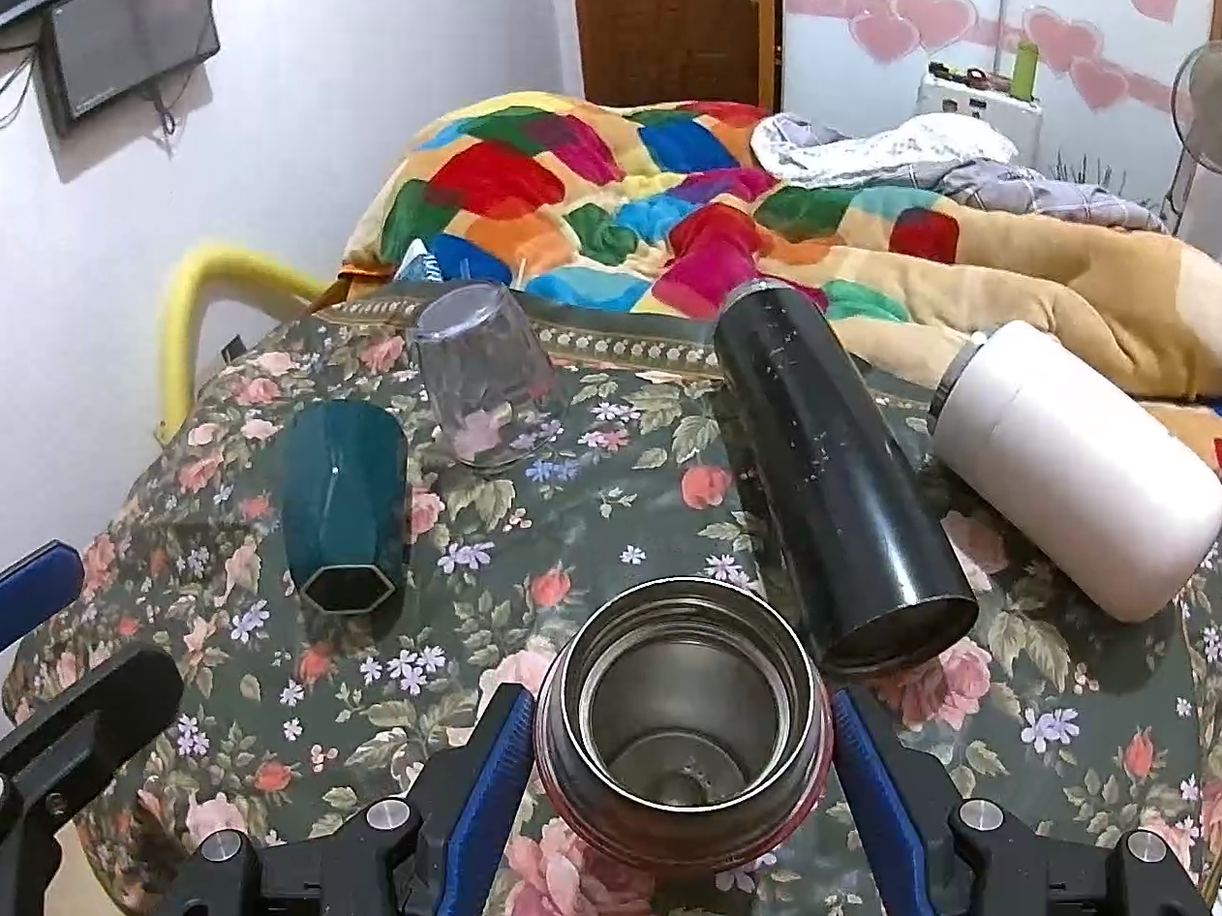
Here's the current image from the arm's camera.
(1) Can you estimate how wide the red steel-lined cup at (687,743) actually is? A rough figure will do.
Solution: roughly 2 inches
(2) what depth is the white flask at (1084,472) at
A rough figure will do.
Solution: roughly 8 inches
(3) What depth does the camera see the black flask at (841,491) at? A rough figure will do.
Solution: roughly 8 inches
